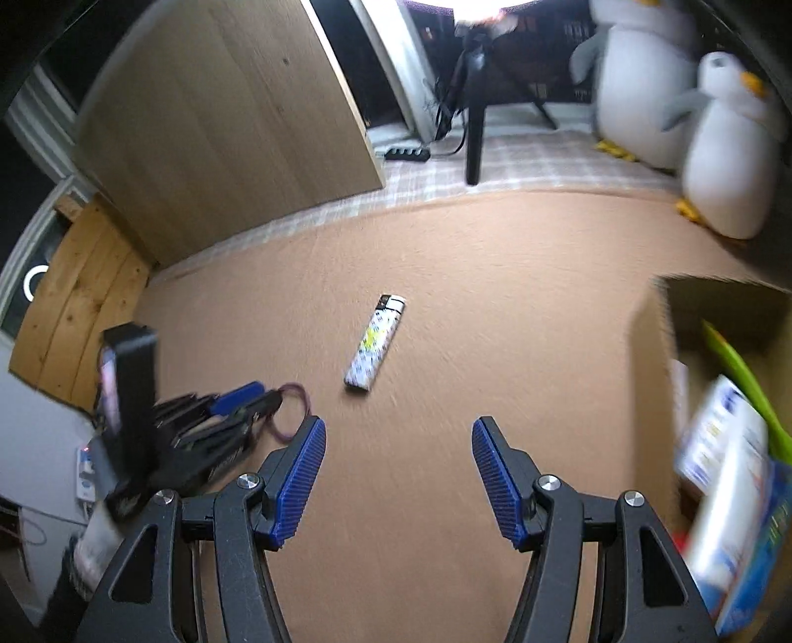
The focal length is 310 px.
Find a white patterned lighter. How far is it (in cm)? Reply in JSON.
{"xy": [375, 342], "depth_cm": 24.0}
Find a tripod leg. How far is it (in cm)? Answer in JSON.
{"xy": [476, 103], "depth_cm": 24.0}
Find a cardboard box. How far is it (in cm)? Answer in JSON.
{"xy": [661, 327], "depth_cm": 16.8}
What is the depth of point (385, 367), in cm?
23.6
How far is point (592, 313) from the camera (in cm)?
19.5
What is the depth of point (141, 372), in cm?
12.2
